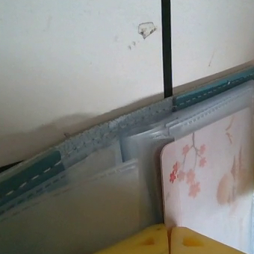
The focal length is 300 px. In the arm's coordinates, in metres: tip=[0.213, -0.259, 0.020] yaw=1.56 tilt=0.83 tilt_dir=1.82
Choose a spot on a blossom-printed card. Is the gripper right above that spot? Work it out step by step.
Blossom-printed card: at (210, 178)
Spot straight below the gripper: (154, 234)
Gap right in the picture ≈ 0.027 m
Gap up in the picture ≈ 0.012 m
Picture right, in the arm's axes = (cos(yaw), sin(yaw)) = (cos(1.56), sin(1.56)) = (0.011, 1.000)
Picture up, in the arm's axes = (-sin(yaw), cos(yaw)) = (-1.000, 0.011)
Move = gap right × picture right + gap up × picture up = 0.027 × (0.011, 1.000) + 0.012 × (-1.000, 0.011) = (-0.012, 0.027) m
Goal = tip + move = (0.213, -0.259) + (-0.012, 0.027) = (0.201, -0.232) m
Length of the move = √((-0.012)² + 0.027²) = 0.030 m
Lined up (within 0.02 m)? 0.030 ≥ 0.02, so no
